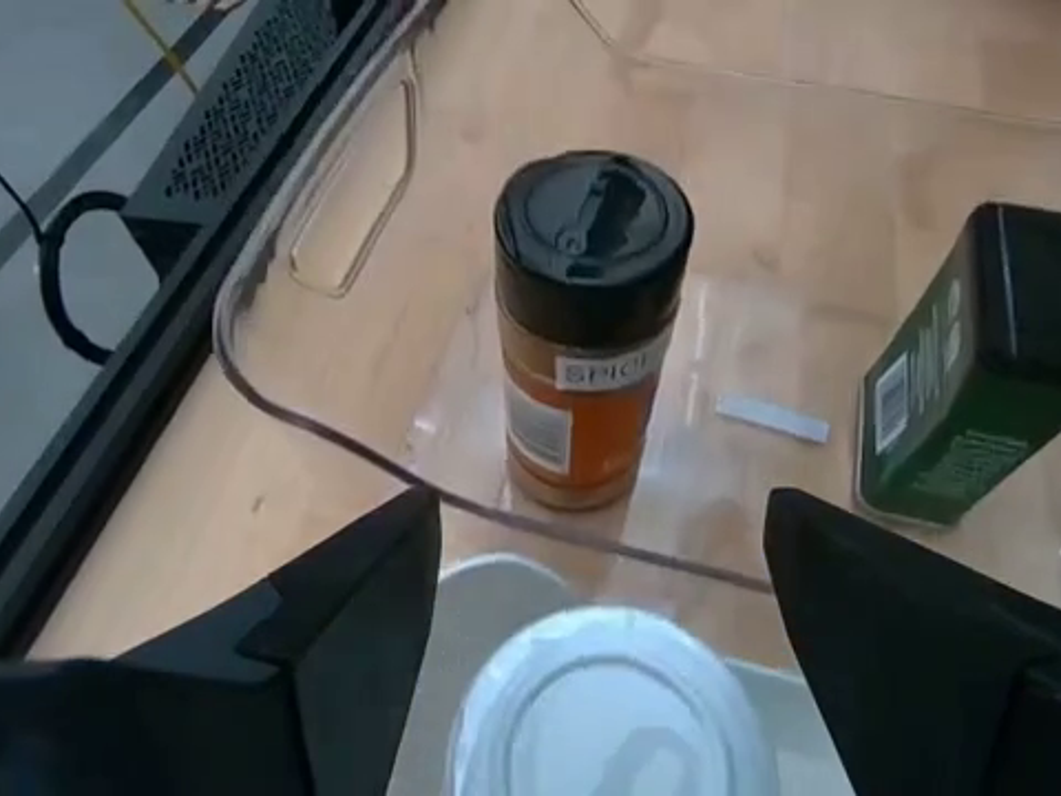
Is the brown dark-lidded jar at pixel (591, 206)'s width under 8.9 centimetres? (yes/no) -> Yes
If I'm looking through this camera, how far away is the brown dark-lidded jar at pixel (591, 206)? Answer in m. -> 0.160 metres
